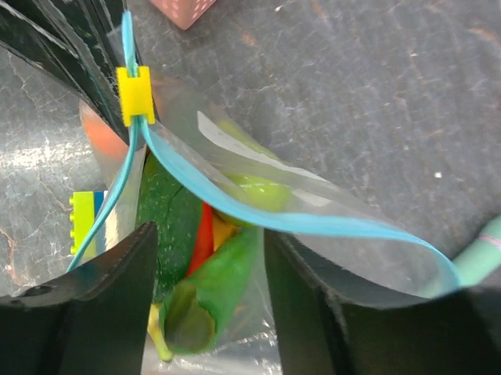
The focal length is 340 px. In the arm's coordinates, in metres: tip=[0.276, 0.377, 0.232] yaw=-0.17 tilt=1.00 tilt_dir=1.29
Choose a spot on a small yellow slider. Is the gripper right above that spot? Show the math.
Small yellow slider: at (136, 94)
Where the gripper would land: (176, 224)
Gap right in the picture ≈ -0.030 m
Gap up in the picture ≈ 0.040 m
Picture right, in the arm's axes = (cos(yaw), sin(yaw)) = (cos(-0.17), sin(-0.17)) = (0.986, -0.169)
Picture up, in the arm's axes = (-sin(yaw), cos(yaw)) = (0.169, 0.986)
Move = gap right · picture right + gap up · picture up = -0.030 · (0.986, -0.169) + 0.040 · (0.169, 0.986) = (-0.023, 0.045) m
Target = tip + move = (0.276, 0.377) + (-0.023, 0.045) = (0.253, 0.422) m
Length of the move = √((-0.023)² + 0.045²) = 0.051 m
Lined up (within 0.02 m)? 0.051 ≥ 0.02, so no
